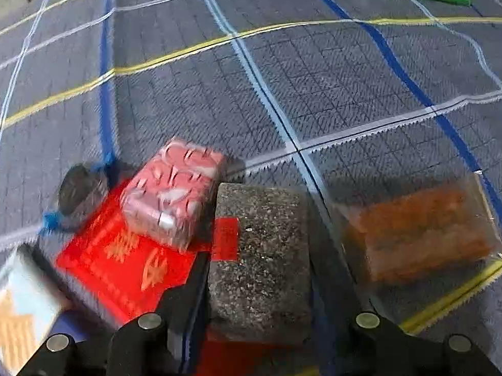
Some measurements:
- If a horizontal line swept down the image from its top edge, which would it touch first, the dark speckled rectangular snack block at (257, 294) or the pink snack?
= the pink snack
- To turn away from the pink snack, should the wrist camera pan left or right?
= right
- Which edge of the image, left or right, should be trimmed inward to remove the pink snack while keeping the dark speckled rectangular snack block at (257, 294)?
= left
